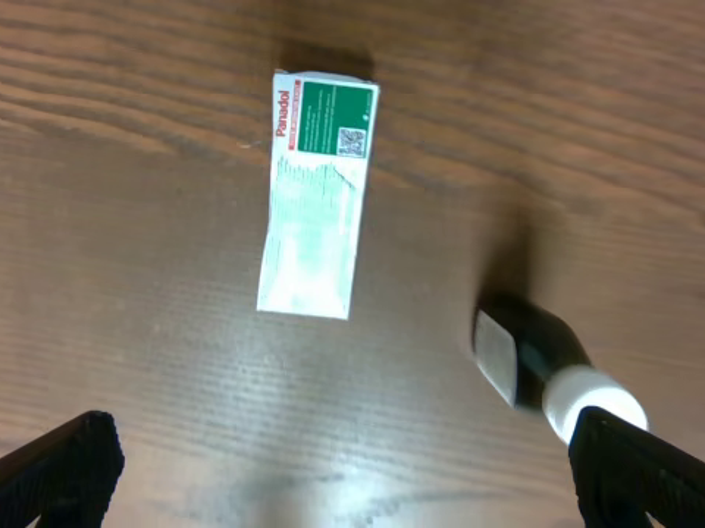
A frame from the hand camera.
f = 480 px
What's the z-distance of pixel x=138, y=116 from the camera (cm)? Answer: 25.4 cm
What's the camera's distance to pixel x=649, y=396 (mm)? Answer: 304 mm
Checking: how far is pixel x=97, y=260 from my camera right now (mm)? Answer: 266 mm
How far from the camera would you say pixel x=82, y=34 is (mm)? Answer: 244 mm
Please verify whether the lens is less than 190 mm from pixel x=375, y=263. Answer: no
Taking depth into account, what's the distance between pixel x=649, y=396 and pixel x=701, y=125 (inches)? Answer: 6.5 in
